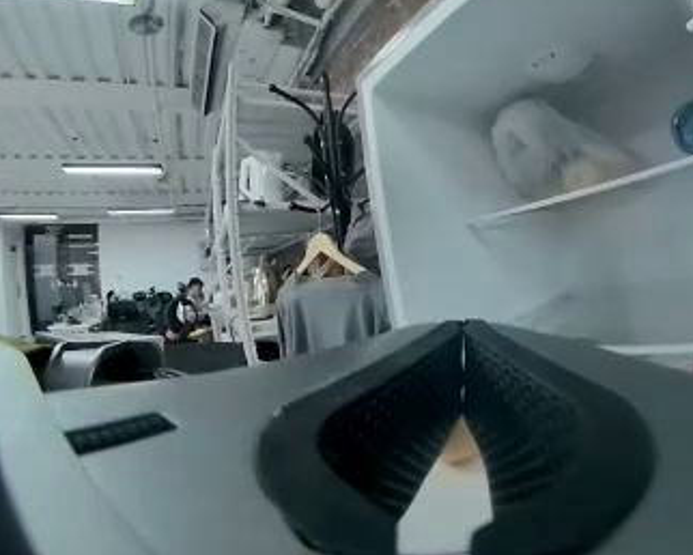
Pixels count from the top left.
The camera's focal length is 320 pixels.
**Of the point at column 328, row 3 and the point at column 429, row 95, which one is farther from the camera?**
The point at column 328, row 3 is deeper.

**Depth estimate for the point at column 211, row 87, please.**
Maybe 231.0 centimeters.

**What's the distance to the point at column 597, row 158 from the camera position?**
40.8 centimeters.

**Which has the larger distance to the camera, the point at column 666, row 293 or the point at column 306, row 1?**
It's the point at column 306, row 1.

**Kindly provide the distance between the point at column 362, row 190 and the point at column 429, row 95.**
That's roughly 52.8 centimeters.

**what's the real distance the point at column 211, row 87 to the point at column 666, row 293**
Around 291.7 centimeters.

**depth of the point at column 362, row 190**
Depth: 96.9 centimeters.

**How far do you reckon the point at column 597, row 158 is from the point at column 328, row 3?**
approx 160.0 centimeters

